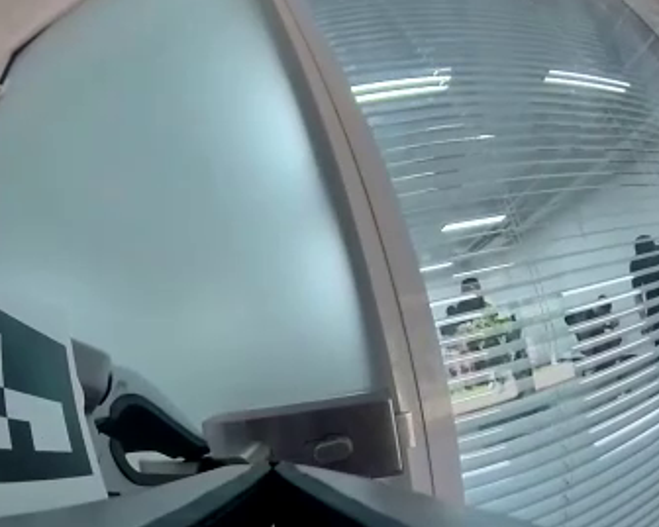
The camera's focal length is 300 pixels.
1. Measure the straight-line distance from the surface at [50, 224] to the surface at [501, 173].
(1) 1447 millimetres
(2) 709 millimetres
(2)
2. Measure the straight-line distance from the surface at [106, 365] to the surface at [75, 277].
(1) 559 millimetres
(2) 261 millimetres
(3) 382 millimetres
(3)
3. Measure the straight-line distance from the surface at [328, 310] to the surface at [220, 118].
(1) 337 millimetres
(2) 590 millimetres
(1)
